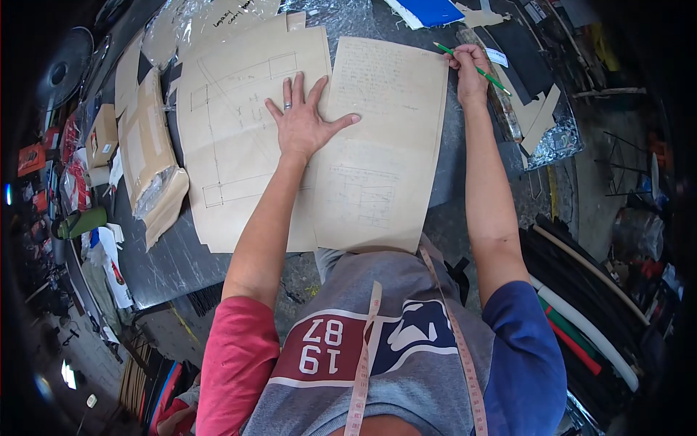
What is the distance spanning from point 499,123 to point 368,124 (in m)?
0.281

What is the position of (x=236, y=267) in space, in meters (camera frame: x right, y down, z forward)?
(-0.146, 0.051, 0.262)

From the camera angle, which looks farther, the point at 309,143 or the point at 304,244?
the point at 304,244

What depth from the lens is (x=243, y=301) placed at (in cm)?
24.3

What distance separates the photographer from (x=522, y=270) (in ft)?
0.758

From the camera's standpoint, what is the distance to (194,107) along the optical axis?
1.246ft

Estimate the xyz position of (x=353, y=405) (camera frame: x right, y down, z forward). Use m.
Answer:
(0.004, 0.145, 0.140)

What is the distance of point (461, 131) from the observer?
37.7 centimetres

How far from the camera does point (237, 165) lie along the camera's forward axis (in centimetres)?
43.2

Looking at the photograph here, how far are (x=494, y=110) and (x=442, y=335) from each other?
1.428 feet

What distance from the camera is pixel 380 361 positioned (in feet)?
0.708

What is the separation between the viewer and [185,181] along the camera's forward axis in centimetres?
43.9

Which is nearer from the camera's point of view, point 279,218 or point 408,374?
point 408,374

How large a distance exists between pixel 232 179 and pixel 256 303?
1.026 ft

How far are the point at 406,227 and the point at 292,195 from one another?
0.760 feet

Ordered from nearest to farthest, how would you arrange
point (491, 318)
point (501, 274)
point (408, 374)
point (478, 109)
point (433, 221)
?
point (408, 374)
point (491, 318)
point (501, 274)
point (478, 109)
point (433, 221)

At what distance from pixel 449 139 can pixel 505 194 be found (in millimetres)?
163

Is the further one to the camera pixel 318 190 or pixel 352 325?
pixel 318 190

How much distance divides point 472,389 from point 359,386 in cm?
11.0

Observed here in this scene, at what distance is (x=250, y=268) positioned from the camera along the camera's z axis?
0.264 meters

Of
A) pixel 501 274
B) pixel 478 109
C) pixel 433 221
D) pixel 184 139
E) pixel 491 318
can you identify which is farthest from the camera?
pixel 433 221

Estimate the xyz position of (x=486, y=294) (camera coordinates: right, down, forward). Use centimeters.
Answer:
(19.0, 9.1, 25.7)

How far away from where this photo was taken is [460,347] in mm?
200
